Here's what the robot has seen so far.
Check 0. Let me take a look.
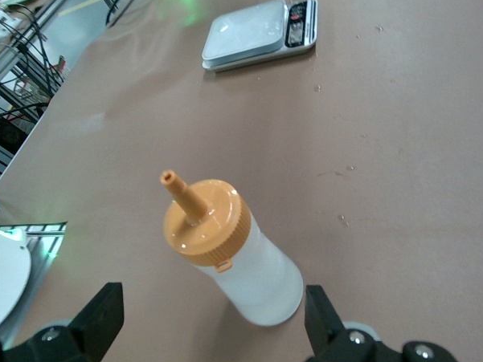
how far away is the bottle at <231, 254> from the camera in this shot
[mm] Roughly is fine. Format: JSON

{"estimate_mm": 185}

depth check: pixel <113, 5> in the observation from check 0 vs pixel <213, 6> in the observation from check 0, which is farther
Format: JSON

{"estimate": "pixel <113, 5> in the observation from check 0"}

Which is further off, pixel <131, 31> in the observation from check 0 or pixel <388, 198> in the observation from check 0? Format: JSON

{"estimate": "pixel <131, 31> in the observation from check 0"}

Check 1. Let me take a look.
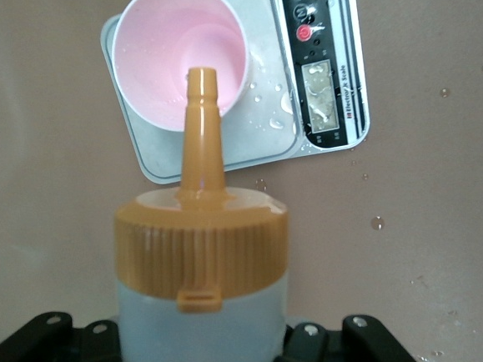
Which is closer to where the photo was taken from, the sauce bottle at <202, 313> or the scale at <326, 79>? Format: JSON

{"estimate": "sauce bottle"}

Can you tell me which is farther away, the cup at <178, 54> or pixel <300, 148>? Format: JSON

{"estimate": "pixel <300, 148>"}

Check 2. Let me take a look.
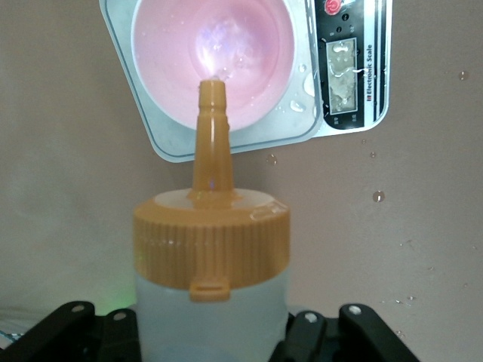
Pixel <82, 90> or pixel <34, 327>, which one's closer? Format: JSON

{"estimate": "pixel <34, 327>"}

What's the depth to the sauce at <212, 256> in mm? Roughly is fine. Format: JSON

{"estimate_mm": 73}

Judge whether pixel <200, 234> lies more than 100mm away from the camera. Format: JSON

{"estimate": false}

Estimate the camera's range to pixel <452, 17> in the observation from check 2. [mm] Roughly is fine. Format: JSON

{"estimate_mm": 214}

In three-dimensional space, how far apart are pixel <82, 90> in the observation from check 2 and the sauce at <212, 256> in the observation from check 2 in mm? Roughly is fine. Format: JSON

{"estimate_mm": 271}

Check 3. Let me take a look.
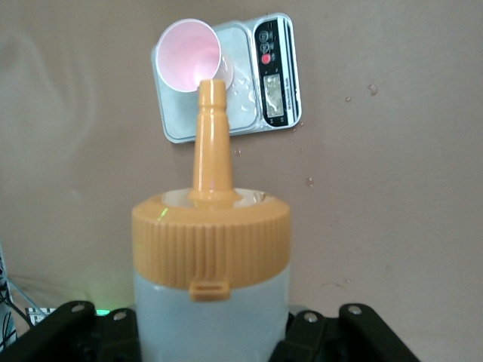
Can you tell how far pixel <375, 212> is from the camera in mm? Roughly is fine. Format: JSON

{"estimate_mm": 398}

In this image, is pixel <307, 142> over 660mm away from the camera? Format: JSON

{"estimate": false}

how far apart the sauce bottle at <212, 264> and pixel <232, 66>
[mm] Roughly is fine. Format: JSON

{"estimate_mm": 355}

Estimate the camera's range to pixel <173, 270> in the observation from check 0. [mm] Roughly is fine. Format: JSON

{"estimate_mm": 363}

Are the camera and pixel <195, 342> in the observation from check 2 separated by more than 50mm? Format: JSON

{"estimate": true}

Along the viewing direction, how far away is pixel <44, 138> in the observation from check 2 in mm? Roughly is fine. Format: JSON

{"estimate_mm": 305}

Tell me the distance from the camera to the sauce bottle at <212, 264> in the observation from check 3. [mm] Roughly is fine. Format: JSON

{"estimate_mm": 73}

